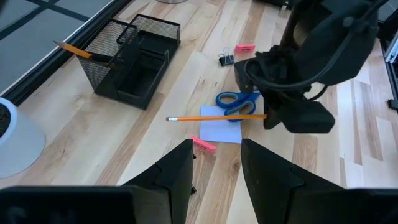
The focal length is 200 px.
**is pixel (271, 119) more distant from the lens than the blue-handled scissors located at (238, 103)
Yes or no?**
No.

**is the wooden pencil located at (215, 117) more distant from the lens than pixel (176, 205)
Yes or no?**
Yes.

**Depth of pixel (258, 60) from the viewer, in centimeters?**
Approximately 29.2 cm.

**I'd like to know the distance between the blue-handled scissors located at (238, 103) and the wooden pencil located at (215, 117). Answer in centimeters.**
Approximately 6.1 cm.

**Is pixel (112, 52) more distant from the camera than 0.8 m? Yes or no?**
No.

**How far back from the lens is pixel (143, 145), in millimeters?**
Approximately 345 mm.

